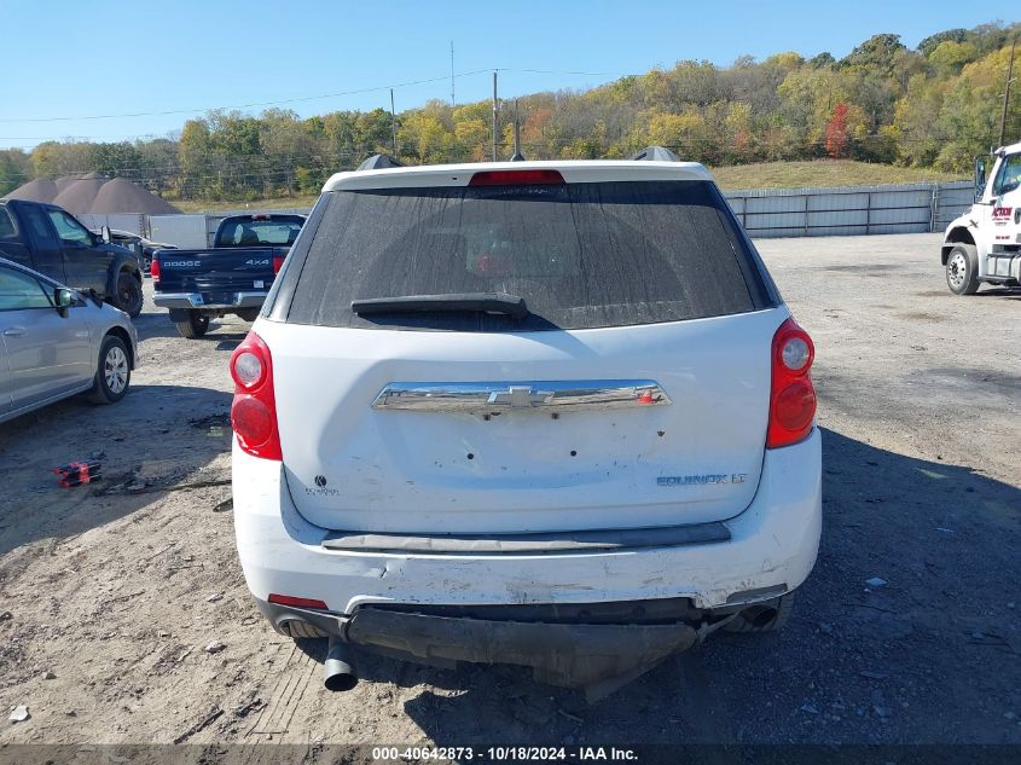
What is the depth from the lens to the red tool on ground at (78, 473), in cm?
533.8
